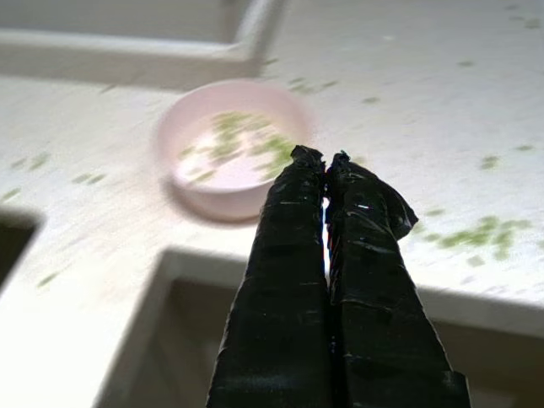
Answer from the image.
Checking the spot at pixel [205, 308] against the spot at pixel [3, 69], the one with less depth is the spot at pixel [205, 308].
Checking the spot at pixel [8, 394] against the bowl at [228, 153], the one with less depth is the spot at pixel [8, 394].
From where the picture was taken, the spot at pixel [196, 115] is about 43.5 centimetres away.
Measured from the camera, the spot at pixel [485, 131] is 45.9 centimetres away.
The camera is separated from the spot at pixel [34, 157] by 46.1 centimetres.
